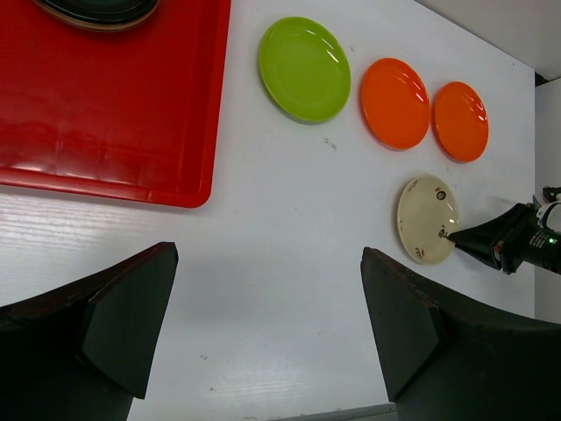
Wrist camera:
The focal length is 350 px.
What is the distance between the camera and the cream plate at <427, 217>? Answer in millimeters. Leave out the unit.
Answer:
592
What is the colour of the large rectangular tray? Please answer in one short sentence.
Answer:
The large rectangular tray is red.
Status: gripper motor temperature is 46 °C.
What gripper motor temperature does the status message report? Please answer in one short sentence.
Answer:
The reported gripper motor temperature is 46 °C.
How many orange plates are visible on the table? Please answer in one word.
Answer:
Two
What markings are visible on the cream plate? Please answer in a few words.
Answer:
Small dark decorative marks
